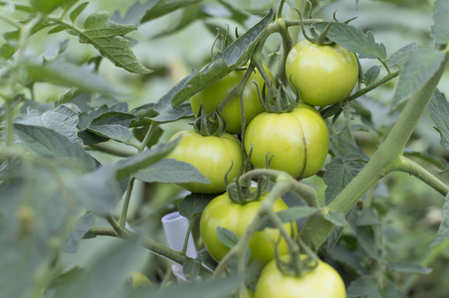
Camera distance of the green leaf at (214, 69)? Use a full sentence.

The distance between the lens and the green leaf at (214, 69) is 0.510 meters.

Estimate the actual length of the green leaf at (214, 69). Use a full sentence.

Tip to tip, the green leaf at (214, 69) measures about 0.106 meters.

